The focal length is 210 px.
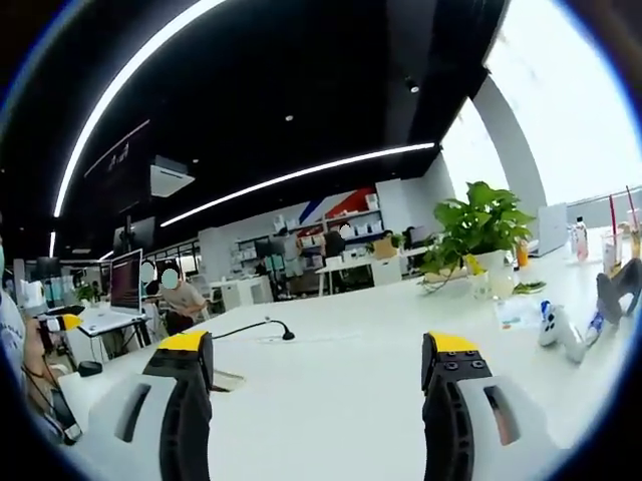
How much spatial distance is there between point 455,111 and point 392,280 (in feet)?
9.246

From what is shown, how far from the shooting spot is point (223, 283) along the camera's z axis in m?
3.464

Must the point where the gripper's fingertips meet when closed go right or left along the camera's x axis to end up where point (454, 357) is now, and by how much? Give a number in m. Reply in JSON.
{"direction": "right", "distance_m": 0.052}

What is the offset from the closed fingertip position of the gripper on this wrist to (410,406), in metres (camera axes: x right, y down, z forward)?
(0.116, 0.173, 0.073)

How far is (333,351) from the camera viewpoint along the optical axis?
453 millimetres

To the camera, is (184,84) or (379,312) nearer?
(379,312)

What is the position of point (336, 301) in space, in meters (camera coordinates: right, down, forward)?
(0.091, 0.297, 0.985)

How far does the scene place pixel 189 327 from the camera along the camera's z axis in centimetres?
193.6

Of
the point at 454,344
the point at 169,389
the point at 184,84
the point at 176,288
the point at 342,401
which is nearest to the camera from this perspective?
the point at 169,389

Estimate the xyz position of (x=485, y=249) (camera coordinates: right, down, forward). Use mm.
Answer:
(528, 31, 514)

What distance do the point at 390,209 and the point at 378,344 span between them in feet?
15.451

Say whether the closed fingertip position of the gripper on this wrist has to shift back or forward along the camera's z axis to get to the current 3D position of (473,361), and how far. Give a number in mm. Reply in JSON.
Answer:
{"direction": "back", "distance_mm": 65}

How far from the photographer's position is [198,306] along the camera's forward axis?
2.114 m

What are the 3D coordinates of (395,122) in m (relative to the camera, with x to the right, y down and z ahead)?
(1.226, -1.829, 2.800)

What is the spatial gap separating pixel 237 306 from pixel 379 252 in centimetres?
245.1

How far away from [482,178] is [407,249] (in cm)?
162.5

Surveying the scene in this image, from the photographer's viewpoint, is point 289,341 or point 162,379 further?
point 289,341

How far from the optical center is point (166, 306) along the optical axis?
185.6 cm

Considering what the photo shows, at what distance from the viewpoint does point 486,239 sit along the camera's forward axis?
507 mm

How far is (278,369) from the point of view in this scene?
1.300ft

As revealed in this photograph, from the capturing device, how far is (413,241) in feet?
10.036

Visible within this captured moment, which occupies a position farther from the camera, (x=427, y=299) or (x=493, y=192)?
(x=427, y=299)

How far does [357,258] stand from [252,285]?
1957 millimetres

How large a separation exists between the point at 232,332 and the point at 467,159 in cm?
366.8

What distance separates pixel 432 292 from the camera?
0.708 meters

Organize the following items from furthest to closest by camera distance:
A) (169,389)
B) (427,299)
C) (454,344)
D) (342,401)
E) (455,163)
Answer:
(455,163) > (427,299) > (342,401) > (454,344) > (169,389)

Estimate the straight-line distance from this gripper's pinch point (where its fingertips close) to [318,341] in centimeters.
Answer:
46.3
